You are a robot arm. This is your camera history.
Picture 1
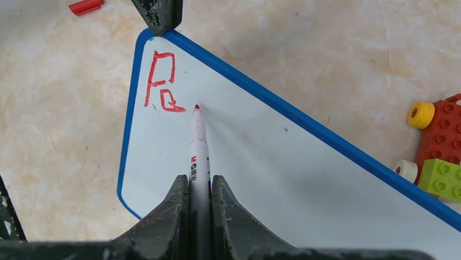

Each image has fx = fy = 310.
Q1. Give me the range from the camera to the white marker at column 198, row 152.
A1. 15.0 centimetres

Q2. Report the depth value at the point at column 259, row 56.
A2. 36.5 centimetres

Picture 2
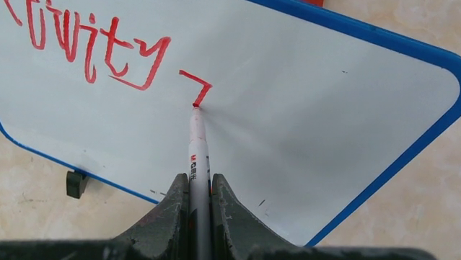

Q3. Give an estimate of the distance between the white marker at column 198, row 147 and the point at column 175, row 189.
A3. 4.0 centimetres

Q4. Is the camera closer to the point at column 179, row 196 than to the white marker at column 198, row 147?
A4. yes

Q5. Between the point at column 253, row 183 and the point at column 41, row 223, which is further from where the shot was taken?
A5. the point at column 41, row 223

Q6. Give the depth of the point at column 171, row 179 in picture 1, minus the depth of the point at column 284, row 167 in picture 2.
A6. 4.6 centimetres

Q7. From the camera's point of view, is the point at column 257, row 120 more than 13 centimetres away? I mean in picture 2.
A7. yes

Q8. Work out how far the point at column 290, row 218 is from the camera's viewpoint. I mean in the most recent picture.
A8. 23.4 centimetres

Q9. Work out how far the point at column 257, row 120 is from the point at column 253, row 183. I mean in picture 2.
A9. 6.0 centimetres

